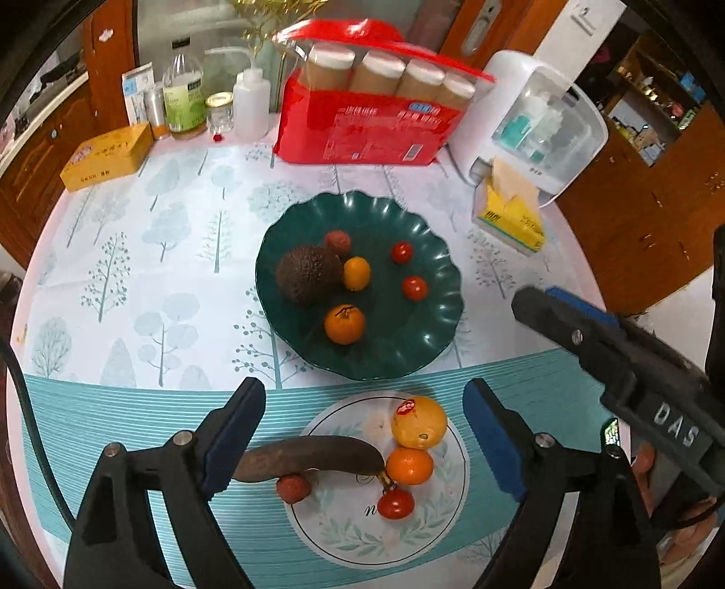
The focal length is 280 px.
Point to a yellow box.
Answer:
(107, 154)

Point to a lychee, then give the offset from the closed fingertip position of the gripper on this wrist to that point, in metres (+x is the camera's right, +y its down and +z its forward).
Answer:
(339, 243), offset (-0.024, -0.106, 0.172)

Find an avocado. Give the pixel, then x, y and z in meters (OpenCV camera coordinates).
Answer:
(308, 281), at (-0.048, -0.023, 0.252)

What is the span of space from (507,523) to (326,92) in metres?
0.587

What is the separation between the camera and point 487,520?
0.241 metres

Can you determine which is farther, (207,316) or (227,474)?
(207,316)

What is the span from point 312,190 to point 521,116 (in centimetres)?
44.5

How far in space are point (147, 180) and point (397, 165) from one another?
0.424 meters

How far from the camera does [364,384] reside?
279 mm

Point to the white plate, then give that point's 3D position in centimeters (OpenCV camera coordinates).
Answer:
[424, 521], at (6.9, 23.1, 23.0)

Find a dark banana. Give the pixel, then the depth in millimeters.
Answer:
(308, 460), 208 millimeters

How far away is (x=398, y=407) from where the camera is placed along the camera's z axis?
253 millimetres

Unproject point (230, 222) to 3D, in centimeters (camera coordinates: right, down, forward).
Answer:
(-16.5, -10.7, 31.5)

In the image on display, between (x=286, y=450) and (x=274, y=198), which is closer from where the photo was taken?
(x=286, y=450)

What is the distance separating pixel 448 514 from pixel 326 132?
1.647ft

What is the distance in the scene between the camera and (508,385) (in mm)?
322

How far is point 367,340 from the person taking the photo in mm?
293

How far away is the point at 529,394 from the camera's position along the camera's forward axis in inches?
12.80

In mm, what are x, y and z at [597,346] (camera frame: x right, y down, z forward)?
(87, 15, 75)

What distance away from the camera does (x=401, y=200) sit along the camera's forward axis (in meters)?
0.405

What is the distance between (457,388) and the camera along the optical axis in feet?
0.993

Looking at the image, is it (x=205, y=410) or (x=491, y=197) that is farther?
(x=491, y=197)

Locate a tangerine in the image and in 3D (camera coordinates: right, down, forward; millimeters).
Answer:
(345, 324), at (-15, 16, 263)
